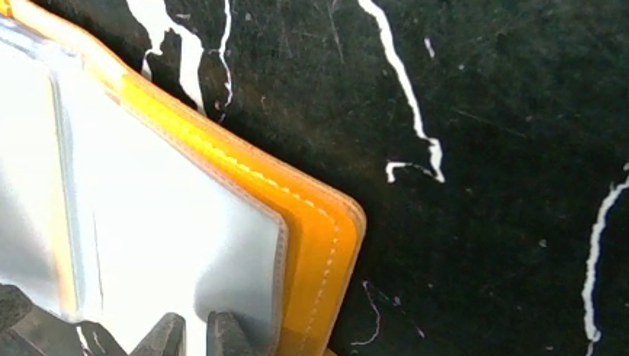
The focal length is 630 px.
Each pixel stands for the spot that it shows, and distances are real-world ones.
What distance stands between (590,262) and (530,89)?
25 millimetres

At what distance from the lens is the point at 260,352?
0.137 meters

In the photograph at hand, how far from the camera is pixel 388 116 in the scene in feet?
0.328

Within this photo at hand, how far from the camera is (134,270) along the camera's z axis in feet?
0.533

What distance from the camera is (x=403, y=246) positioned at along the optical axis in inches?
4.31

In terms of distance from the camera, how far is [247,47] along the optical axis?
0.366 feet

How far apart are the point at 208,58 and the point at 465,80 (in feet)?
0.163

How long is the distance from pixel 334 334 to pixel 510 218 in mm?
51

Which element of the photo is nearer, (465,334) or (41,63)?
(465,334)

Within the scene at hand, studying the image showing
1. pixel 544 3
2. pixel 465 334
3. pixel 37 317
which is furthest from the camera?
pixel 37 317

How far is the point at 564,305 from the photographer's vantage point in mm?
96

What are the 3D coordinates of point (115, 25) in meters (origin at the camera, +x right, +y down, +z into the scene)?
(-0.042, -0.032, 0.131)

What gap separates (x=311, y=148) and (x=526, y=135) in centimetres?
3.7

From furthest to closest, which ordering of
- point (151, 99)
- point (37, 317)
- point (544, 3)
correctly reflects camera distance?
1. point (37, 317)
2. point (151, 99)
3. point (544, 3)

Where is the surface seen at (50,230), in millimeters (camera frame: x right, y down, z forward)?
(-76, 15, 172)

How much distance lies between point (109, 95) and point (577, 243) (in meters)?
0.095

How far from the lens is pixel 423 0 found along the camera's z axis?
8.9 cm

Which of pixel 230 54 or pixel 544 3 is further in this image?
pixel 230 54

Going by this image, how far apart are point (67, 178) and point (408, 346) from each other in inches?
3.74

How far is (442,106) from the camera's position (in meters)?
0.094

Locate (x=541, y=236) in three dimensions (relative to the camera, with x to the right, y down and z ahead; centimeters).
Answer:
(3.1, 0.8, 9.3)

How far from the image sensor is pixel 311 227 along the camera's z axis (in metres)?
0.115

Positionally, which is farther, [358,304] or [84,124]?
[84,124]
